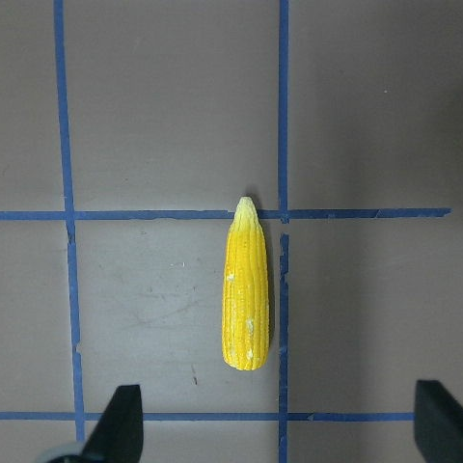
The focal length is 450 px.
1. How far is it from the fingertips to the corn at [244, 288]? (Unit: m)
roughly 0.293 metres
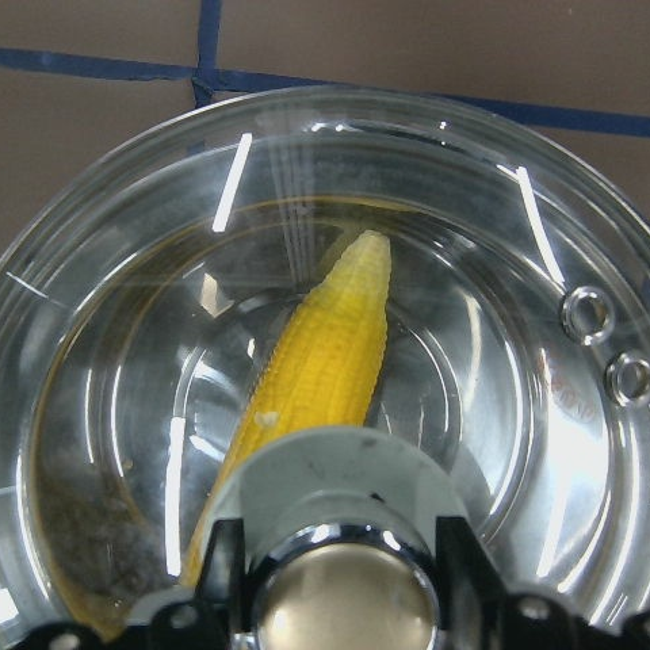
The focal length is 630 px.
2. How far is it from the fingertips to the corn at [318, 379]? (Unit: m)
roughly 0.091 metres
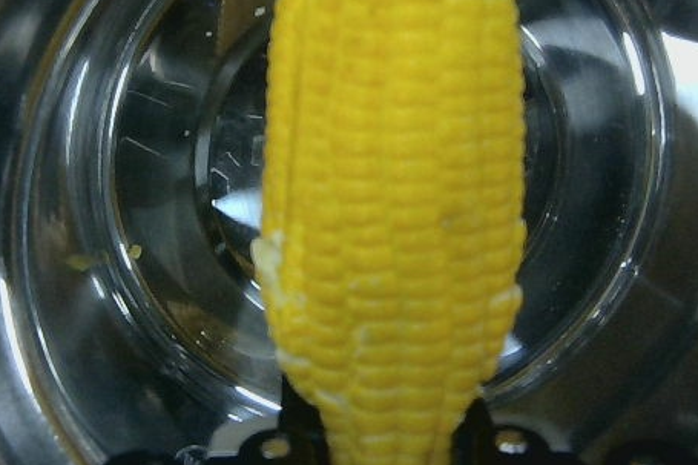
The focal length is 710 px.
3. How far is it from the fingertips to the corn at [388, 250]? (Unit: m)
roughly 0.060 metres
